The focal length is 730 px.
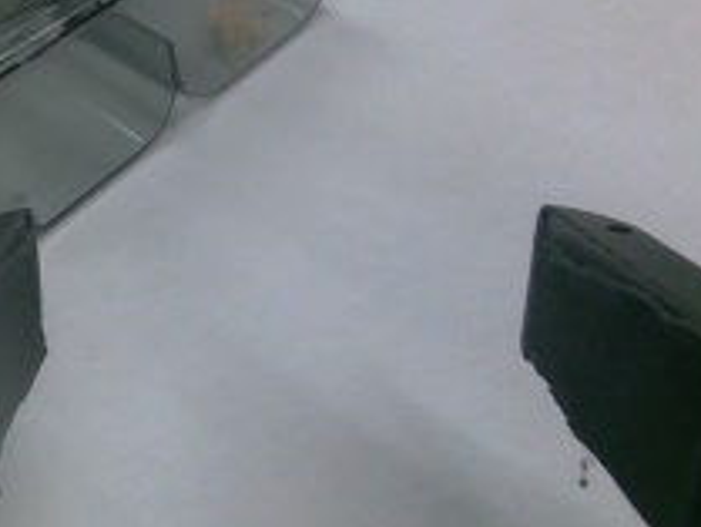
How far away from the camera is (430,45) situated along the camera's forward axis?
7.84 inches

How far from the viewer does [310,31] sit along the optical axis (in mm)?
201

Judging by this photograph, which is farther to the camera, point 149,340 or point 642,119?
point 642,119

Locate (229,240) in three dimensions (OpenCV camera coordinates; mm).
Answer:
(-27, -5, 161)

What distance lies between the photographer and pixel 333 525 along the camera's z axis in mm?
129

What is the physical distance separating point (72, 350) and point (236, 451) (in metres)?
0.040

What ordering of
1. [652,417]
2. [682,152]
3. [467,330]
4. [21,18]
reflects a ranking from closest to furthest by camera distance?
1. [652,417]
2. [21,18]
3. [467,330]
4. [682,152]

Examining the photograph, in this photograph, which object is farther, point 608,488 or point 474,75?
point 474,75

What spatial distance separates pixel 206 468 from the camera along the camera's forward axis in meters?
0.133

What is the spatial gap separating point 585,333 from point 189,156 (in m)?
0.113

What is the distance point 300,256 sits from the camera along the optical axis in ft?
0.521

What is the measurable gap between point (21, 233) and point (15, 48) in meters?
0.058

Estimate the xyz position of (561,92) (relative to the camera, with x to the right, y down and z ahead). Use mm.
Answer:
(51, -43, 189)

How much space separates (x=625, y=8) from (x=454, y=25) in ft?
0.150

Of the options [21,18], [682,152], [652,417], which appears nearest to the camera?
[652,417]

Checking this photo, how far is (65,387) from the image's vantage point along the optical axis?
0.457 feet

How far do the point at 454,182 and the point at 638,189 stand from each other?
3.9 cm

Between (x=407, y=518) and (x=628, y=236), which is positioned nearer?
(x=628, y=236)

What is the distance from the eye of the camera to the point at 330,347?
0.483ft

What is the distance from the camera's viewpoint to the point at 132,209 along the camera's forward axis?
0.164 metres

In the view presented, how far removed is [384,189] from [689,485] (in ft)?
0.341

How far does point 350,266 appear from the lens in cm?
15.8

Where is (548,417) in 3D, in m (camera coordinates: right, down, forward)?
(0.034, 0.027, 0.141)
